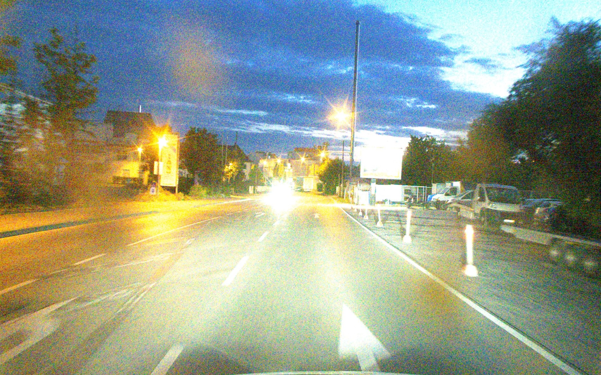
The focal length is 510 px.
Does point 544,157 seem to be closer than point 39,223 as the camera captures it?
No

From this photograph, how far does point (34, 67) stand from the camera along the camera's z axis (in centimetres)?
2179

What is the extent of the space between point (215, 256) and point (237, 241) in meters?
3.05

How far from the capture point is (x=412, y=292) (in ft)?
24.6

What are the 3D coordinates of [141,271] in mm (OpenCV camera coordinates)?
(-2841, 1439, 8774)

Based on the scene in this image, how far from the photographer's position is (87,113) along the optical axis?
77.6 feet

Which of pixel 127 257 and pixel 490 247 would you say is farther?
pixel 490 247

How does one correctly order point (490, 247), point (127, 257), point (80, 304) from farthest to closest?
point (490, 247), point (127, 257), point (80, 304)

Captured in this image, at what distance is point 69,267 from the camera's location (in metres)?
9.04

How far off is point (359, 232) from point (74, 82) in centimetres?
1305

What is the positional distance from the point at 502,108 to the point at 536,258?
38.4 feet

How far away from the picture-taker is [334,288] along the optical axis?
7617 millimetres

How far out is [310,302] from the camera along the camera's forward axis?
6.77 meters

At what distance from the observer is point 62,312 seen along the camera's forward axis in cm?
587

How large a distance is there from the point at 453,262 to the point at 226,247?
531 centimetres

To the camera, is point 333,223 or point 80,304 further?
point 333,223

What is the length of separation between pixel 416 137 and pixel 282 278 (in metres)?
72.0

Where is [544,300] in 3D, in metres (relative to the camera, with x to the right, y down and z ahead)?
(3.40, 1.58, 7.19)

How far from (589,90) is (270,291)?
12.4 meters

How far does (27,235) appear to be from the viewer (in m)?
14.0

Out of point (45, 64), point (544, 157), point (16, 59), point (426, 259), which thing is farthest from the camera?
point (544, 157)

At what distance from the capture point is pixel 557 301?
7187mm

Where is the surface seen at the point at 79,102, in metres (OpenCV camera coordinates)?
(-10.34, -3.60, 23.16)
